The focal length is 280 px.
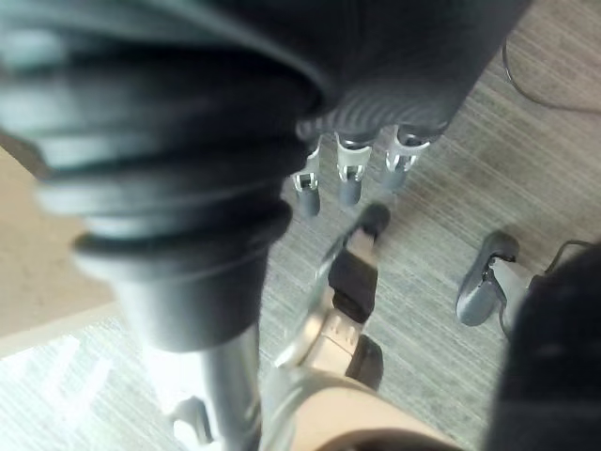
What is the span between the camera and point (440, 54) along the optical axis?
77 millimetres

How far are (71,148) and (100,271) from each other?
0.026 meters

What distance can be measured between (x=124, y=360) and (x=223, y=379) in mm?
829

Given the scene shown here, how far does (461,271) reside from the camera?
596 mm

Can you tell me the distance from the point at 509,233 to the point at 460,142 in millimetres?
208

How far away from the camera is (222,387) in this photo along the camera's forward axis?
0.077 meters

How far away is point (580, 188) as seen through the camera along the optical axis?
1.748ft

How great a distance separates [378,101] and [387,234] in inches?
22.13

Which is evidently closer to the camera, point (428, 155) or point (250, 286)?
point (250, 286)

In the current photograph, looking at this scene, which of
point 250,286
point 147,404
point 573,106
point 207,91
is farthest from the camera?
point 147,404

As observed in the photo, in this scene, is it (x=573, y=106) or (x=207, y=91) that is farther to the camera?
(x=573, y=106)

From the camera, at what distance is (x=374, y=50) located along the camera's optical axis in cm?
7.0

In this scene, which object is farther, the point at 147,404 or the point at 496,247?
the point at 147,404

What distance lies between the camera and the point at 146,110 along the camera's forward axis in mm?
48

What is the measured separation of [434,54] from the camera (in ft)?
0.251

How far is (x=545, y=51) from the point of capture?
0.511 m

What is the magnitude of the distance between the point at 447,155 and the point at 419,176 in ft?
0.212

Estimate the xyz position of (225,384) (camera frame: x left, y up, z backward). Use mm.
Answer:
(18, -41, -78)

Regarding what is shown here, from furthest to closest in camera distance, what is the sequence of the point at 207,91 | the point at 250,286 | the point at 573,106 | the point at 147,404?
the point at 147,404 → the point at 573,106 → the point at 250,286 → the point at 207,91

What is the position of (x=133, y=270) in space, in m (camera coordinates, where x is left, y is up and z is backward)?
(0.035, -0.007, -0.061)

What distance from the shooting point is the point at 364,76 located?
0.075 metres

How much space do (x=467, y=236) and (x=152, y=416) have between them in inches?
34.54

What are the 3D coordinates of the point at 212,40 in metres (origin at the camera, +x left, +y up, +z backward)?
(0.014, 0.034, -0.049)
